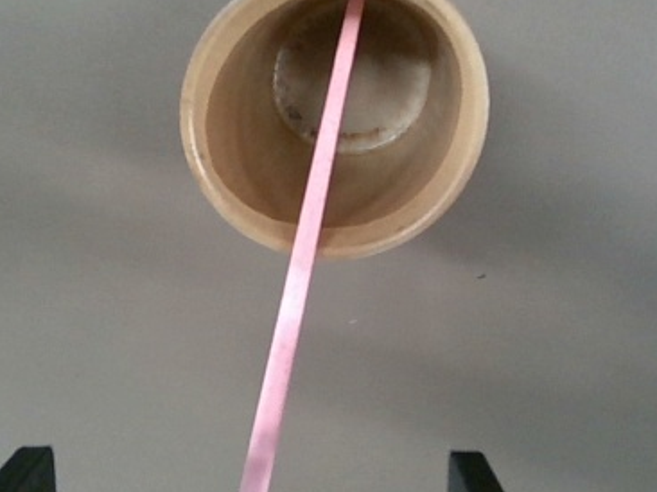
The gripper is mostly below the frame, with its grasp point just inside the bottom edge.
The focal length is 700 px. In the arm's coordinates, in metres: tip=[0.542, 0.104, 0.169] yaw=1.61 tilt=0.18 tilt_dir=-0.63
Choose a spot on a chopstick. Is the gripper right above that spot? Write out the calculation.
Chopstick: pixel (289, 324)
Where the gripper would land: (263, 452)
Offset right in the picture ≈ 0.005 m
Offset up in the picture ≈ 0.026 m
Picture right, in the arm's axes = (cos(yaw), sin(yaw)) = (cos(1.61), sin(1.61)) = (-0.039, 0.999)
Picture up, in the arm's axes = (-sin(yaw), cos(yaw)) = (-0.999, -0.039)
Move = offset right * picture right + offset up * picture up = 0.005 * (-0.039, 0.999) + 0.026 * (-0.999, -0.039) = (-0.026, 0.004) m
New position = tip + move = (0.542, 0.104) + (-0.026, 0.004) = (0.516, 0.108) m
Length of the move = sqrt((-0.026)^2 + 0.004^2) = 0.026 m
Lined up (within 0.02 m)? 0.026 >= 0.02, so no
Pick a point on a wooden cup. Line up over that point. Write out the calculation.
Wooden cup: pixel (221, 144)
Where the gripper would land: (263, 452)
Offset right in the picture ≈ -0.019 m
Offset up in the picture ≈ 0.068 m
Picture right, in the arm's axes = (cos(yaw), sin(yaw)) = (cos(1.61), sin(1.61)) = (-0.039, 0.999)
Picture up, in the arm's axes = (-sin(yaw), cos(yaw)) = (-0.999, -0.039)
Move = offset right * picture right + offset up * picture up = -0.019 * (-0.039, 0.999) + 0.068 * (-0.999, -0.039) = (-0.067, -0.022) m
New position = tip + move = (0.542, 0.104) + (-0.067, -0.022) = (0.475, 0.082) m
Length of the move = sqrt((-0.067)^2 + (-0.022)^2) = 0.071 m
Lined up before the move (within 0.02 m)? 0.071 >= 0.02, so no
